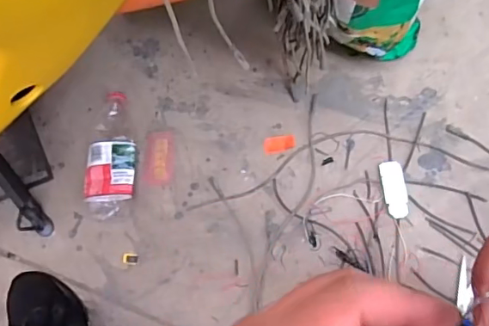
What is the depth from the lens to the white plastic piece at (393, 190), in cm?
78.3
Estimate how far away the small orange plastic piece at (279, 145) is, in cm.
80.5
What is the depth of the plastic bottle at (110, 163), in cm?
78.8
